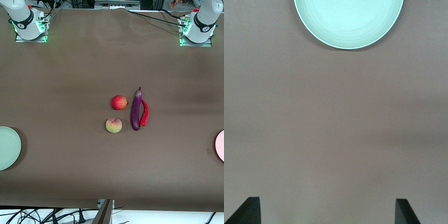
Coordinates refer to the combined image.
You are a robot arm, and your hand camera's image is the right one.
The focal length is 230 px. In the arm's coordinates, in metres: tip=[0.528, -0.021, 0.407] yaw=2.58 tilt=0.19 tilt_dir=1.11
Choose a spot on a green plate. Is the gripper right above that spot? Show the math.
Green plate: pixel (349, 9)
Where the gripper would land: (335, 94)
Gap right in the picture ~ 0.033 m
Gap up in the picture ~ 0.184 m
Picture right, in the arm's axes = (cos(yaw), sin(yaw)) = (cos(2.58), sin(2.58)) = (-0.846, 0.533)
Picture up, in the arm's axes = (-sin(yaw), cos(yaw)) = (-0.533, -0.846)
Move = gap right * picture right + gap up * picture up = 0.033 * (-0.846, 0.533) + 0.184 * (-0.533, -0.846) = (-0.126, -0.138) m
New position = tip + move = (0.528, -0.021) + (-0.126, -0.138) = (0.402, -0.159) m
Distance to move = sqrt((-0.126)**2 + (-0.138)**2) = 0.187 m
Lined up (within 0.02 m)? 0.187 >= 0.02, so no
